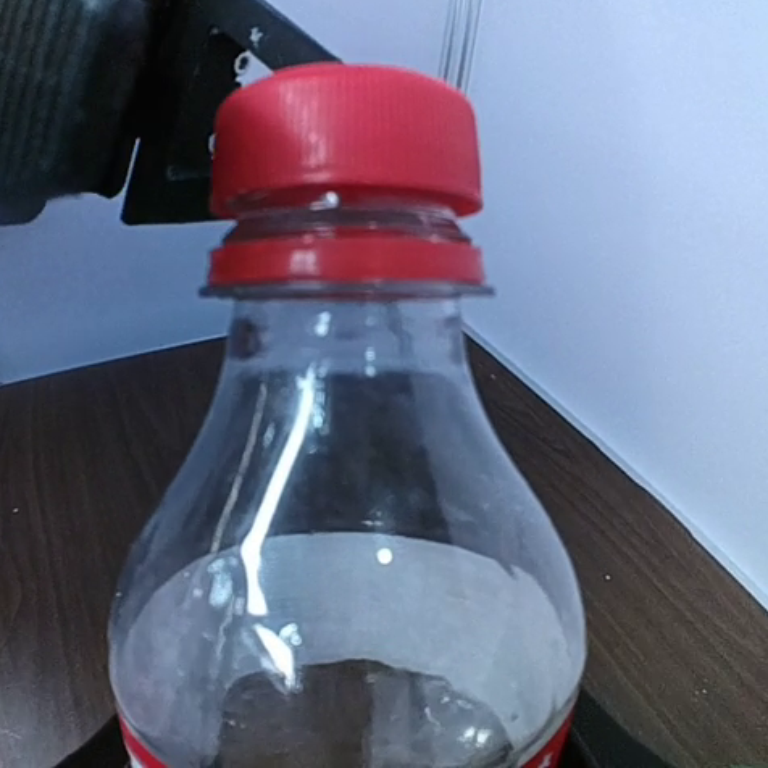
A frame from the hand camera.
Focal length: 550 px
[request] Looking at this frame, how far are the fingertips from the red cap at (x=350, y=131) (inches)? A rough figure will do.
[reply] approx. 4 in
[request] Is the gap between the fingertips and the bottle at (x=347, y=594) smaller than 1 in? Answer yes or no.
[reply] no
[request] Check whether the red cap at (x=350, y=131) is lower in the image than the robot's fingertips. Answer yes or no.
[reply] no
